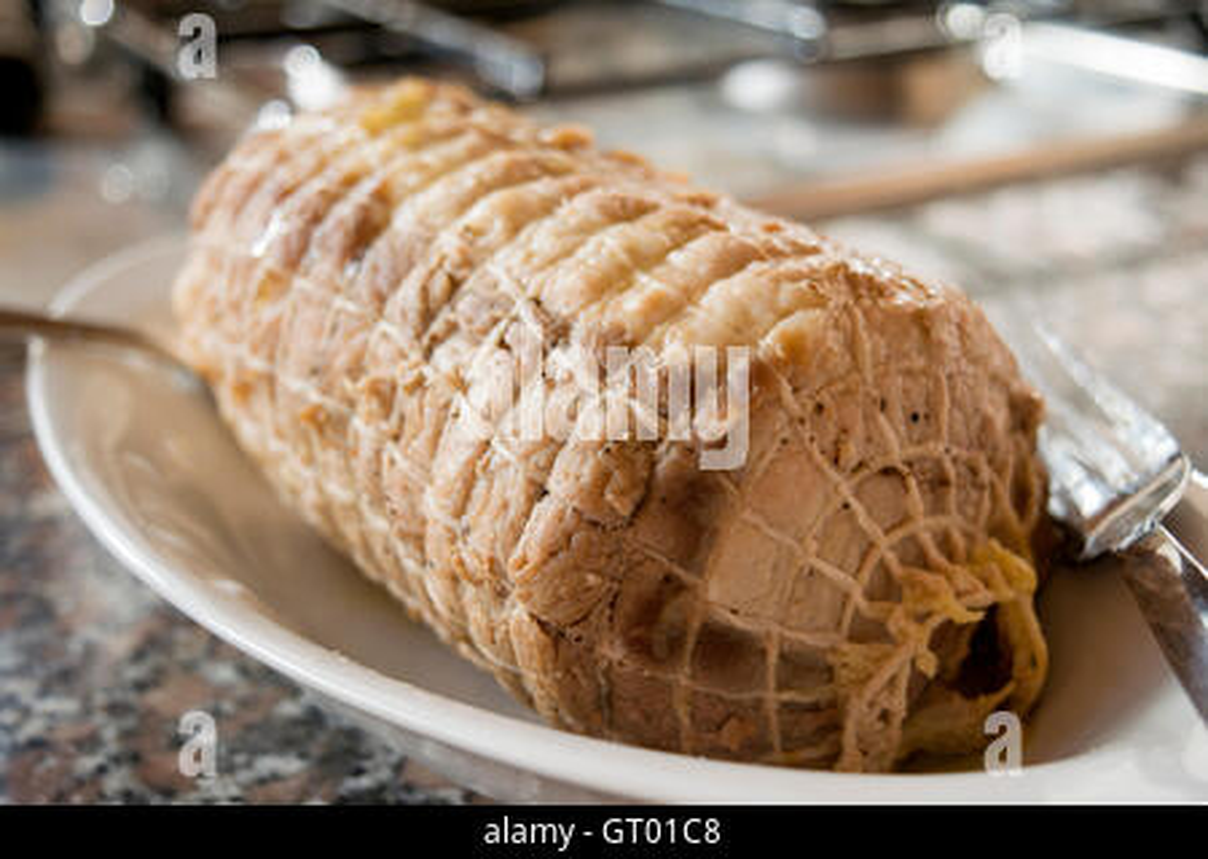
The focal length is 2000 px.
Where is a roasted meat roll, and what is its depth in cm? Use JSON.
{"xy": [626, 522], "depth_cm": 37.6}
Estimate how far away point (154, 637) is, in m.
0.482
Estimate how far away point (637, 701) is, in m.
0.388
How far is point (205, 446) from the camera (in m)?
0.516
